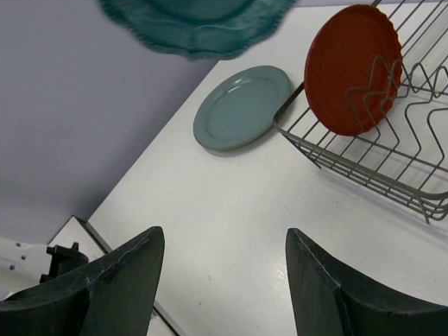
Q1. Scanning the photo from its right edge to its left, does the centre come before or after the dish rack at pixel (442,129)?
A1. after

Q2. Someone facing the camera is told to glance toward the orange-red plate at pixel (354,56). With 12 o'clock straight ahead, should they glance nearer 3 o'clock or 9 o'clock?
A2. 9 o'clock

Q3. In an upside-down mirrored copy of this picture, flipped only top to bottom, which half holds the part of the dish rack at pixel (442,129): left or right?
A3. right

